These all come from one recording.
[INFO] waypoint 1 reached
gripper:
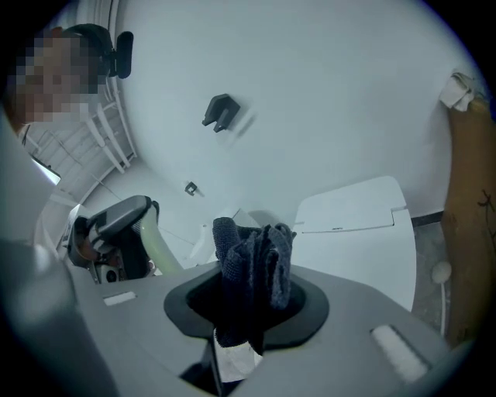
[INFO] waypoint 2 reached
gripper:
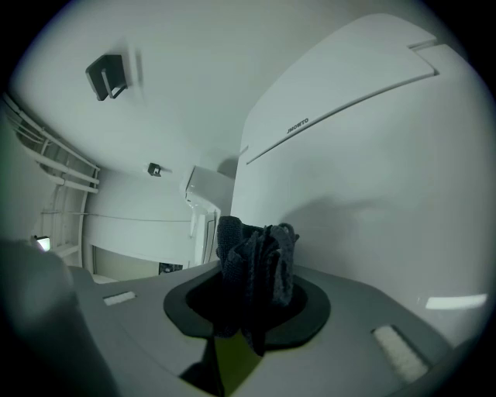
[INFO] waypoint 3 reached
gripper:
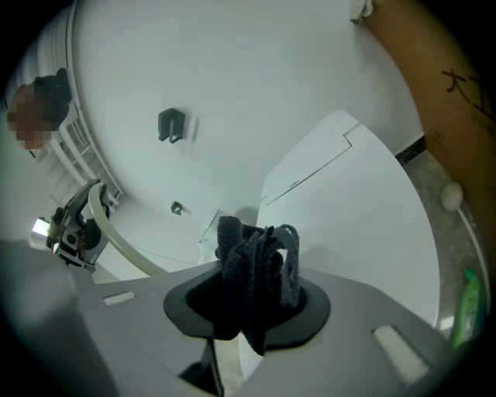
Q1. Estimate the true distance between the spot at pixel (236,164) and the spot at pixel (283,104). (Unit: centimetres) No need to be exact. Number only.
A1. 40

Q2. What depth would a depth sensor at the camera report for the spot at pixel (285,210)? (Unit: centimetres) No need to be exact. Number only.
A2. 29

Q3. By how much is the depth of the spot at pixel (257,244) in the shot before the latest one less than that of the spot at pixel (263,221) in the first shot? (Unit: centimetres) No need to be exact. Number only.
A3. 109

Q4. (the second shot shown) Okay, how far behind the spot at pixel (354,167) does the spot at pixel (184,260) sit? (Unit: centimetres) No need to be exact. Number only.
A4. 200

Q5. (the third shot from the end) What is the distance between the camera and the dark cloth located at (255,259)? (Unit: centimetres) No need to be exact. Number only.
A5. 8

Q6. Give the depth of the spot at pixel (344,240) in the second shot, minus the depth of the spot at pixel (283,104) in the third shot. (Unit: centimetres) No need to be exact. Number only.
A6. -28

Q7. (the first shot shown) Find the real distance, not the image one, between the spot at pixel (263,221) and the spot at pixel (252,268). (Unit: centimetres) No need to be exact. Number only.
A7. 112

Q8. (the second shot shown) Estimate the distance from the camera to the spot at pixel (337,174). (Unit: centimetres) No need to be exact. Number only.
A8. 8

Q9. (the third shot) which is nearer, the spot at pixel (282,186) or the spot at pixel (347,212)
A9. spot at pixel (347,212)

